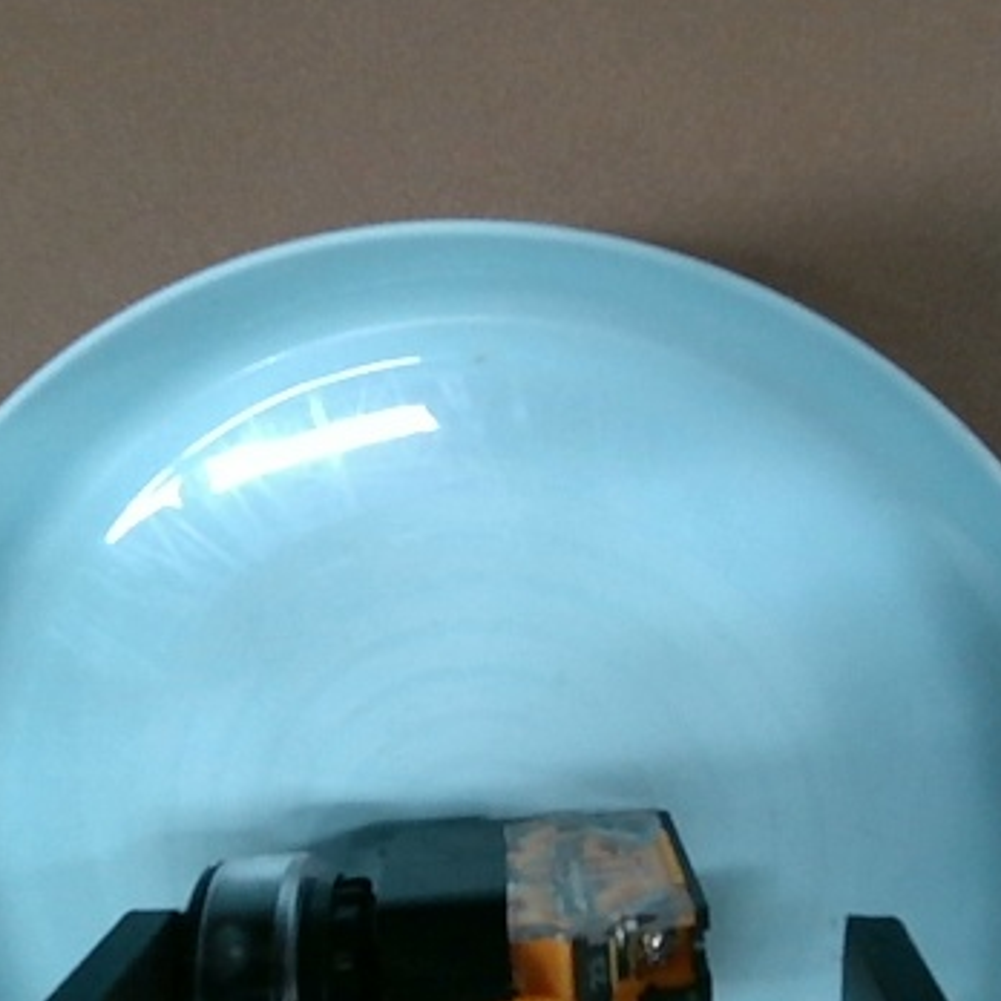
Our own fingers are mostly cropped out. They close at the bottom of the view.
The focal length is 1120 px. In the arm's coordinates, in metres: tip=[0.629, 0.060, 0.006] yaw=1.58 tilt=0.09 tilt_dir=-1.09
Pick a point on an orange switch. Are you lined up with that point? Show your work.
Orange switch: pixel (490, 976)
Where the gripper would land: (514, 977)
Error right in the image ≈ 0.001 m
Error up in the image ≈ 0.013 m
Image right, in the arm's axes = (cos(yaw), sin(yaw)) = (cos(1.58), sin(1.58)) = (-0.009, 1.000)
Image up, in the arm's axes = (-sin(yaw), cos(yaw)) = (-1.000, -0.009)
Move = error right × image right + error up × image up = 0.001 × (-0.009, 1.000) + 0.013 × (-1.000, -0.009) = (-0.013, 0.001) m
Target = tip + move = (0.629, 0.060) + (-0.013, 0.001) = (0.616, 0.061) m
Length of the move = √((-0.013)² + 0.001²) = 0.013 m
Lined up (within 0.02 m)? 0.013 < 0.02, so yes
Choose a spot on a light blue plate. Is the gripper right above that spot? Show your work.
Light blue plate: pixel (490, 516)
Where the gripper would land: (514, 977)
Error right in the image ≈ -0.001 m
Error up in the image ≈ 0.068 m
Image right, in the arm's axes = (cos(yaw), sin(yaw)) = (cos(1.58), sin(1.58)) = (-0.009, 1.000)
Image up, in the arm's axes = (-sin(yaw), cos(yaw)) = (-1.000, -0.009)
Move = error right × image right + error up × image up = -0.001 × (-0.009, 1.000) + 0.068 × (-1.000, -0.009) = (-0.068, -0.002) m
Target = tip + move = (0.629, 0.060) + (-0.068, -0.002) = (0.561, 0.058) m
Length of the move = √((-0.068)² + (-0.002)²) = 0.068 m
Lined up (within 0.02 m)? 0.068 ≥ 0.02, so no
